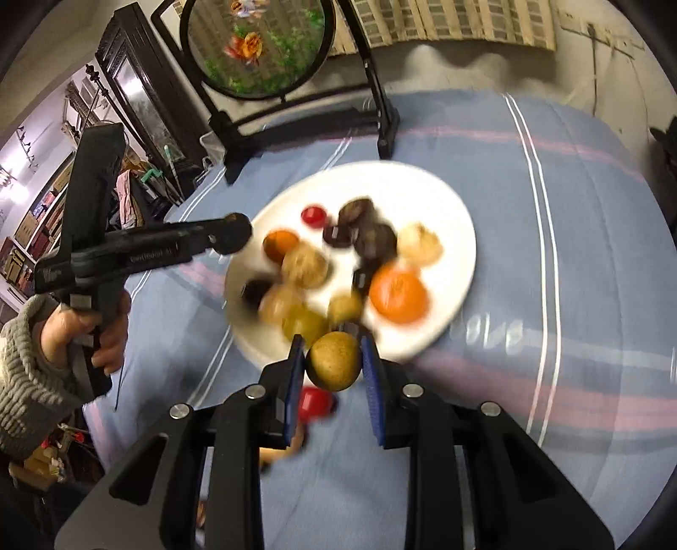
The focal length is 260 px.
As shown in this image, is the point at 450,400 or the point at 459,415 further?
the point at 450,400

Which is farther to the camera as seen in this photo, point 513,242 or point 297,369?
point 513,242

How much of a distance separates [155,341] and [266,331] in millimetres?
212

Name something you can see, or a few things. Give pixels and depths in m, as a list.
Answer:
- yellow-brown fruit [334, 356]: 0.108 m

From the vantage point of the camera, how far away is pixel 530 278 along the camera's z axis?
17.7 cm

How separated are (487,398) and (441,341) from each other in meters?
0.06

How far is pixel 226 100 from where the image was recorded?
1.13m

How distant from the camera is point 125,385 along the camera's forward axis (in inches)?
11.11

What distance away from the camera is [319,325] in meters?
0.20

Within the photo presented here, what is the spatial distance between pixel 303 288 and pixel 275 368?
0.15 m

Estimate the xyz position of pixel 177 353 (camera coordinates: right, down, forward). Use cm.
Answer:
(-20.3, 9.9, 28.0)

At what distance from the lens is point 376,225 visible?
0.24m

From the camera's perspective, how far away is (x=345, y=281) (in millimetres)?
248

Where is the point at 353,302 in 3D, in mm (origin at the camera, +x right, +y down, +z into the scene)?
(14, 21, 207)

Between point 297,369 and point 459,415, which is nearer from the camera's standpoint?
point 459,415

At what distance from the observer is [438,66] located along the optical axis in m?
0.66

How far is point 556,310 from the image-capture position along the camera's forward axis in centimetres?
15.3

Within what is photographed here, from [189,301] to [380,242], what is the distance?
0.883 feet
